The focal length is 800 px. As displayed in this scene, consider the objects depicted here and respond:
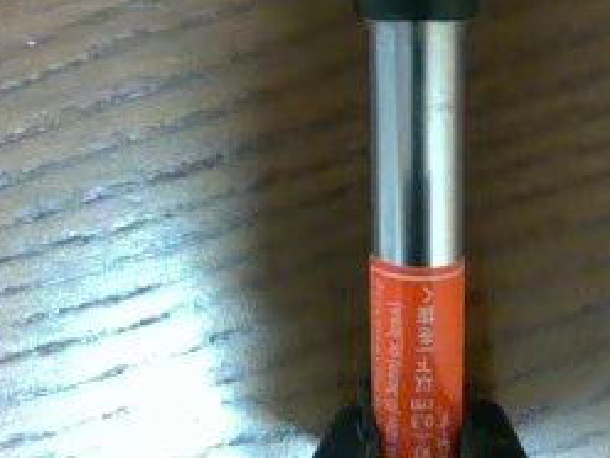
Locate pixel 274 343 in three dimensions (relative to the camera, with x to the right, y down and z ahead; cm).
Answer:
(-0.3, 1.3, 9.7)

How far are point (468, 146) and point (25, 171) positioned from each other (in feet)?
0.165

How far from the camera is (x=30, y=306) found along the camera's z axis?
100 millimetres

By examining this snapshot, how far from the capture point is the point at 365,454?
0.272 feet

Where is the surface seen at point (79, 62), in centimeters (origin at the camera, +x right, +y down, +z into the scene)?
(-2.4, -1.8, 9.0)

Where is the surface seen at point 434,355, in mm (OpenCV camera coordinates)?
(14, 13, 85)

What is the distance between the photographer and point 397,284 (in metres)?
0.084

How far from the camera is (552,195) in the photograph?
0.284 feet

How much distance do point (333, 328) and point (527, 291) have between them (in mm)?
23

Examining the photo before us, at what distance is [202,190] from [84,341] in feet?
0.080

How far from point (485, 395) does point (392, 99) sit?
0.039 metres

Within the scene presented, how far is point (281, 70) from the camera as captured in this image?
87 mm

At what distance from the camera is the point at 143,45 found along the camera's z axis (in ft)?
0.289

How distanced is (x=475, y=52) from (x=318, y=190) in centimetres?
2.3

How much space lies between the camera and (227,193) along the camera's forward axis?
9.2cm

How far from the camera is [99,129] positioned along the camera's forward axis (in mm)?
92

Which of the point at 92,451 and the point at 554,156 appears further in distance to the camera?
the point at 92,451

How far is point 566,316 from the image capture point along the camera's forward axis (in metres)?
0.091

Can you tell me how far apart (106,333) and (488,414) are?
4.6 centimetres
